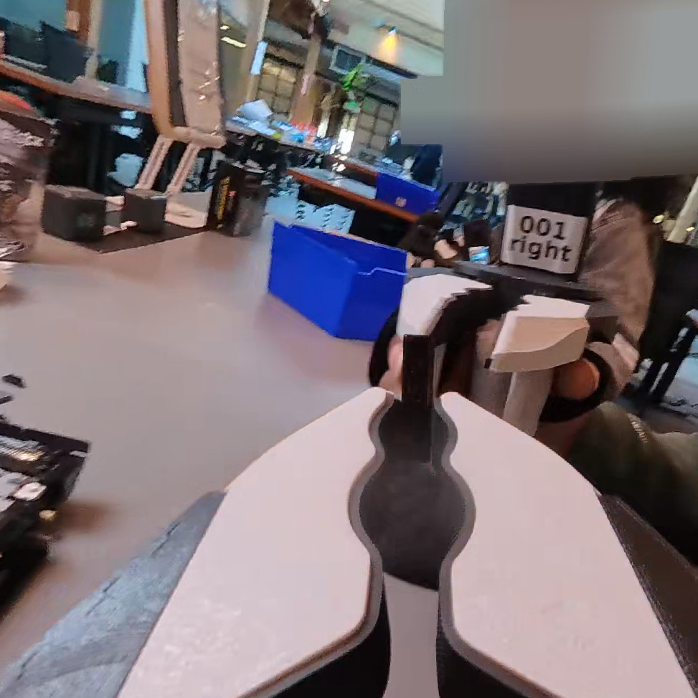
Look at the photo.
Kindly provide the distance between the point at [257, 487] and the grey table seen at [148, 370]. About 42.9 cm.
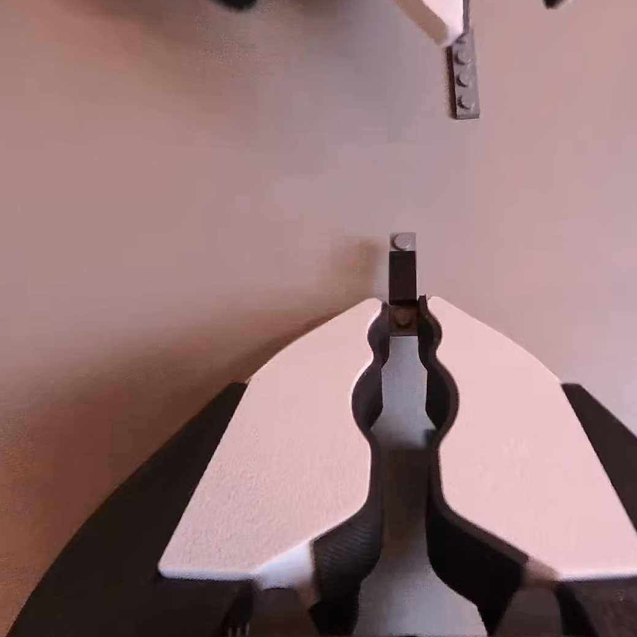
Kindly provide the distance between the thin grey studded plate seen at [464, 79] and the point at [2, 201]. About 16.5 cm.
